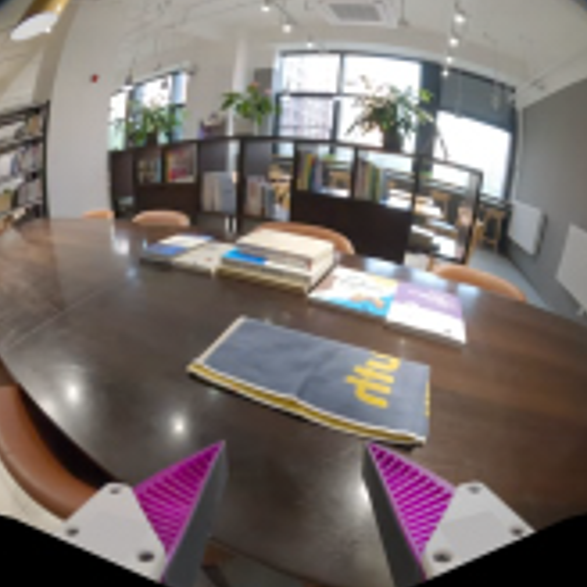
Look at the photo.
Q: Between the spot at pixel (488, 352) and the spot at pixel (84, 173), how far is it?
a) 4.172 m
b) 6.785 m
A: a
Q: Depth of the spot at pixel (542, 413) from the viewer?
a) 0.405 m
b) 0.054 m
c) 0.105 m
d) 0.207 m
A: a
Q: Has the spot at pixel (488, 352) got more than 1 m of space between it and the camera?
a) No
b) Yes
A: a
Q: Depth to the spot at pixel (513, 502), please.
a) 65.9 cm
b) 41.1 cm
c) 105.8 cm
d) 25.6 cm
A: d
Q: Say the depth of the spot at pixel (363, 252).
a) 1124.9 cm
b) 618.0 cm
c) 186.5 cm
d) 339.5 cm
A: c
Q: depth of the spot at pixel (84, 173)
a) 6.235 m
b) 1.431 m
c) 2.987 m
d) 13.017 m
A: c
